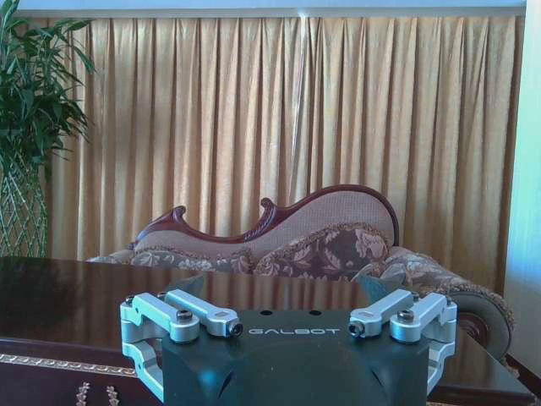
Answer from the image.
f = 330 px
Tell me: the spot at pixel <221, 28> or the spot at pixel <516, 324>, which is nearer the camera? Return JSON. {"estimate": "spot at pixel <516, 324>"}
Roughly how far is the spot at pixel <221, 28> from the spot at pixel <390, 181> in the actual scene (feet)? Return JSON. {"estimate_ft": 5.9}
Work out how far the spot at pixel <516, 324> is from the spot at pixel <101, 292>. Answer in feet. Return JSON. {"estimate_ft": 7.5}
